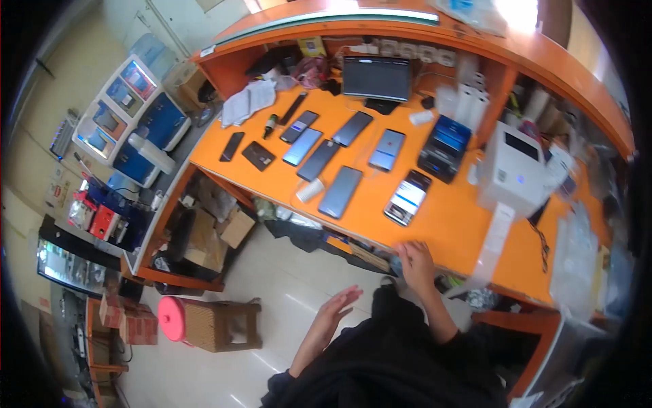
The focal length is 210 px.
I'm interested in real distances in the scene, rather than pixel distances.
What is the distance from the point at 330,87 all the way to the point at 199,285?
5.037ft

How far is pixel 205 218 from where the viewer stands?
1276 mm

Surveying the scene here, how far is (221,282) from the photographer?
144.5 centimetres

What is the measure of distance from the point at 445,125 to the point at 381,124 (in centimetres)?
23.1

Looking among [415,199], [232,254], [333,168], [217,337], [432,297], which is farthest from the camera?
[232,254]

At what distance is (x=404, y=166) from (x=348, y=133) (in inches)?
8.88

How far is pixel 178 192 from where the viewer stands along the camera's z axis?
96.1cm

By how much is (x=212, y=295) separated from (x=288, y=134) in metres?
1.473

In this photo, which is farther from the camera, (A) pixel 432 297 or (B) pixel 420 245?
(B) pixel 420 245

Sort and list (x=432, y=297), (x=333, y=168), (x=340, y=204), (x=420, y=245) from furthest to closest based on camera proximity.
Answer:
(x=333, y=168) → (x=340, y=204) → (x=420, y=245) → (x=432, y=297)

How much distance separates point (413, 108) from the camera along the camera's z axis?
669 millimetres

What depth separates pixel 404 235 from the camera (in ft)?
1.696

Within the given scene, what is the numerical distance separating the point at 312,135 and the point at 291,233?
77.2 cm

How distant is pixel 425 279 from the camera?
1.155 ft

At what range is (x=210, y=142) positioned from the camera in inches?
36.84

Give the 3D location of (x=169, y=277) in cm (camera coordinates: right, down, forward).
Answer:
(-108.5, 53.8, 114.3)

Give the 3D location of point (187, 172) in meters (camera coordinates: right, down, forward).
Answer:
(-0.741, -0.167, 0.984)

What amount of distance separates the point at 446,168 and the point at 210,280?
63.31 inches

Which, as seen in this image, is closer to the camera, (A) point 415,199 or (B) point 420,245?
(B) point 420,245

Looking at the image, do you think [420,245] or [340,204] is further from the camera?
[340,204]

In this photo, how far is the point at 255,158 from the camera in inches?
30.60

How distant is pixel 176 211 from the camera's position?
4.041 feet

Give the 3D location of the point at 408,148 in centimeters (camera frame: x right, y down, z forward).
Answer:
(27.7, -16.9, 61.0)
